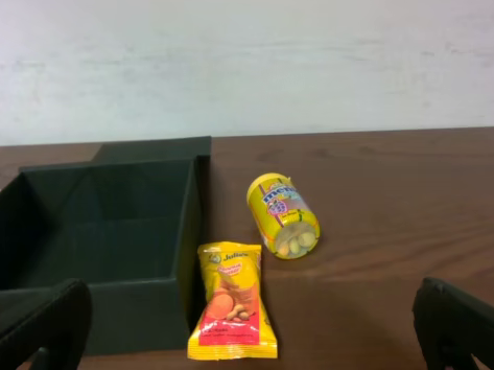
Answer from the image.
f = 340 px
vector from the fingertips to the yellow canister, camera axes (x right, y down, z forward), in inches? 1.4, 0.1, 8.5
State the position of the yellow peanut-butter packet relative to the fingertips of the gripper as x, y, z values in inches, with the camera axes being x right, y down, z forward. -0.4, 3.1, 6.1
